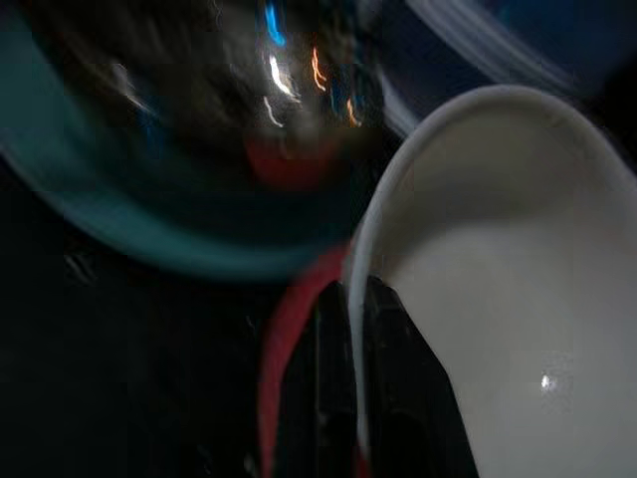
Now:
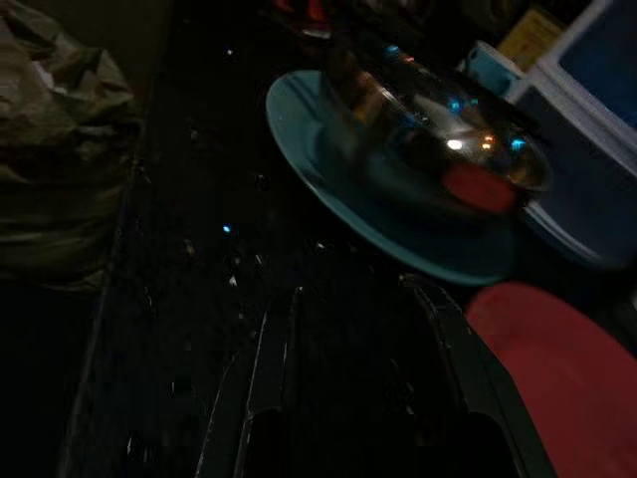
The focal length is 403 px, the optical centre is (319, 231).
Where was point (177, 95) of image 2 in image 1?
out of view
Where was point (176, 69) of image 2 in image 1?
out of view
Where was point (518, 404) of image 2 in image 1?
on the gripper
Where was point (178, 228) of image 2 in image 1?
out of view
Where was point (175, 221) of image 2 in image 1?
out of view
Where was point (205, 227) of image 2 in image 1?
out of view
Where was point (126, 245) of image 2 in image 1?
out of view
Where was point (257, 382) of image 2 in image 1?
on the gripper
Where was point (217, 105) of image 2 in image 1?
out of view
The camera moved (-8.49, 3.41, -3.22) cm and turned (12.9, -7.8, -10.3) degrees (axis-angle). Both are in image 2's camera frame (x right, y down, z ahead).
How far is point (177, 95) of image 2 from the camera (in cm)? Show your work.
In image 1: out of view, so can't triangulate
Depth by eye ≈ 29.5 cm
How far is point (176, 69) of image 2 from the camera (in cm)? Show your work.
In image 1: out of view, so can't triangulate
Depth by eye ≈ 32.1 cm
